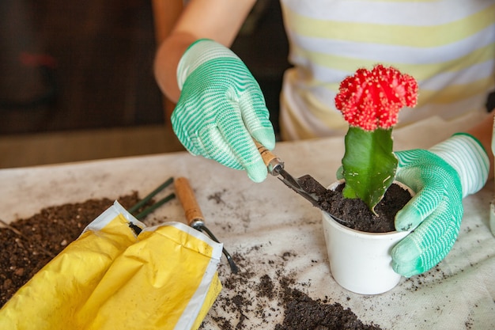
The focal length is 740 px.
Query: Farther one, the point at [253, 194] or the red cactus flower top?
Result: point at [253, 194]
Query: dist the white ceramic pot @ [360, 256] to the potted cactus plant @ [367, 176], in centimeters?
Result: 7.8
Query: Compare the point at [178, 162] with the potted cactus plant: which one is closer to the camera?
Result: potted cactus plant
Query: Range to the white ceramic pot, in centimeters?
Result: 71.1
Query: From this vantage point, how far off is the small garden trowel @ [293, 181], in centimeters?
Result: 71.6
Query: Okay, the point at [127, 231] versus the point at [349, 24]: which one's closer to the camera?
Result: point at [127, 231]
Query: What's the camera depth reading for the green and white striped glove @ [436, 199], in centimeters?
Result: 70.6
